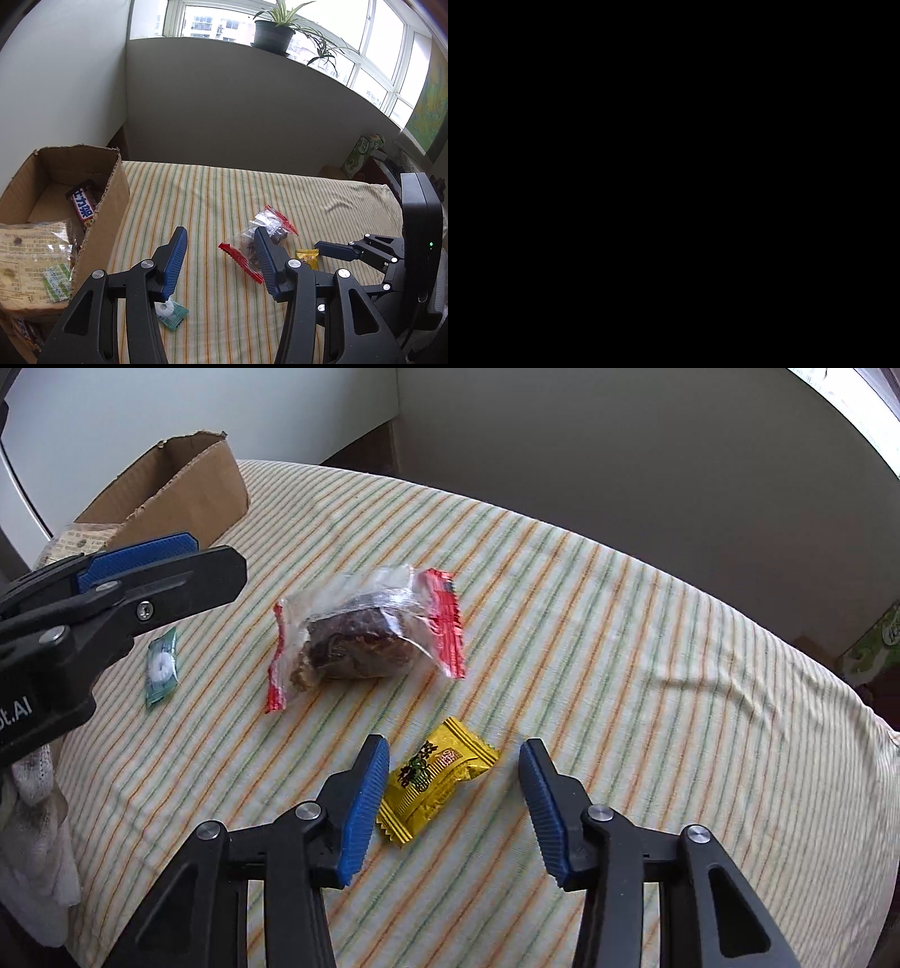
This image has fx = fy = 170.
### How much further from the lens than the cardboard box located at <109, 196> is the green carton located at <361, 155>?
57.7 cm

### How much further from the lens than the point at <126, 192> is the point at <177, 190>?
3.7 cm

### How much further from the lens than the point at <85, 170> is the point at <291, 76>?
34.6 cm

### How much further from the lens than the point at <190, 275> is the point at <289, 178>?
12.5 cm

### So how far away from us is the point at <208, 145> in this picture?
69.7 cm

